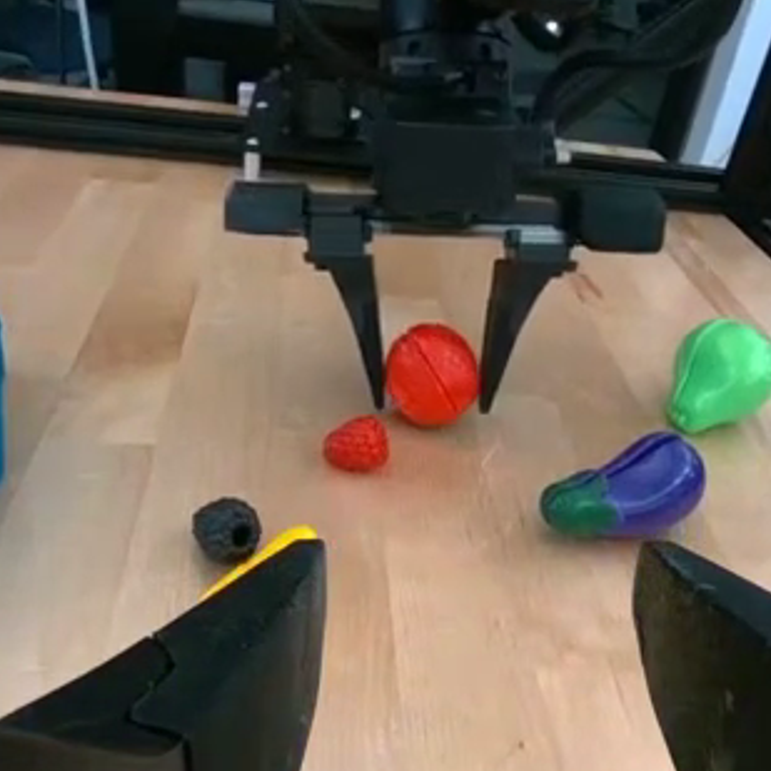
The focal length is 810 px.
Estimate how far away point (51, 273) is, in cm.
44.8
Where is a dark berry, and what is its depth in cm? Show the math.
Position in the image: (230, 525)
Edges: (198, 545), (258, 515)
Span in the image = √((258 - 198)² + (545 - 515)²) = 67 px
True span ≈ 2.3 cm
Distance from the camera = focal length × true span / span in the image = 810 × 2.3 / 67 = 27.8 cm
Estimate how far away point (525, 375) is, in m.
0.424
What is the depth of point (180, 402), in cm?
36.5
